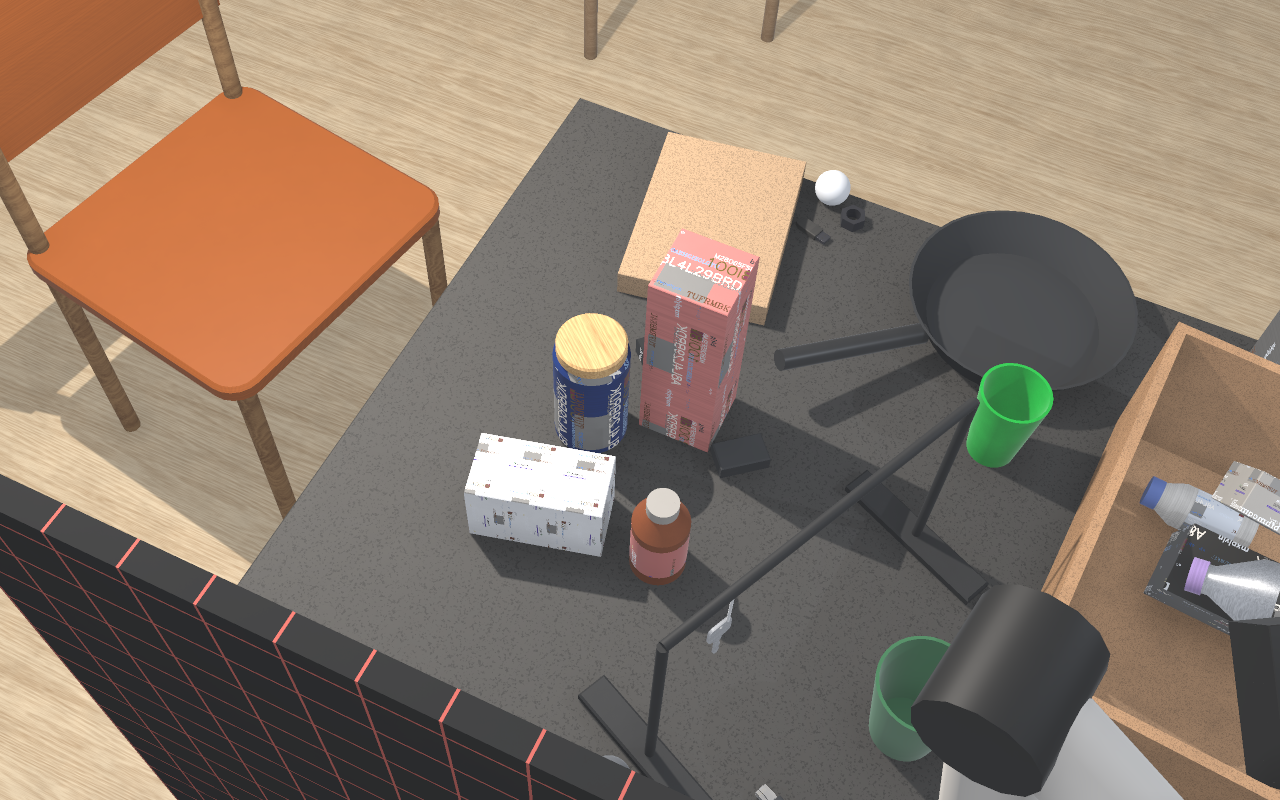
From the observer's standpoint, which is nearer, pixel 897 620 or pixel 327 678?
pixel 327 678

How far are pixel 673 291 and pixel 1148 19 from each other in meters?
2.18

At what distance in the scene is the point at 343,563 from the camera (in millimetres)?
1246

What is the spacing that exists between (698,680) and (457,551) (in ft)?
0.85

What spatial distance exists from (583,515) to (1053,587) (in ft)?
1.36

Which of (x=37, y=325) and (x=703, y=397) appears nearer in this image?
(x=703, y=397)

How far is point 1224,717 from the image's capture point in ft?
3.90

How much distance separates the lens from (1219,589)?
1.12 m

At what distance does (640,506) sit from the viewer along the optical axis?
1.20m

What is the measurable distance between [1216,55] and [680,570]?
86.15 inches

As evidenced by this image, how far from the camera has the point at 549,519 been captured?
121.6cm

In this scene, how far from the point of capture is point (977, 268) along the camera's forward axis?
1.47 m

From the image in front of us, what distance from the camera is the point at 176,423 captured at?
2.24 meters

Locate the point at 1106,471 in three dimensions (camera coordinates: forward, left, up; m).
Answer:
(1.197, -0.420, -0.064)

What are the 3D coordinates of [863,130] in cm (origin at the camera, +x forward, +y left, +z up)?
(267.8, -45.1, 54.3)

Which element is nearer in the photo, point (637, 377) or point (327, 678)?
point (327, 678)

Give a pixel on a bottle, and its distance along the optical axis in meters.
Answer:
(659, 537), 1.178 meters

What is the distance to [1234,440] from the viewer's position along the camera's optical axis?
128.7 cm

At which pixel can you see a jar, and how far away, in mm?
(591,382), 1216 mm
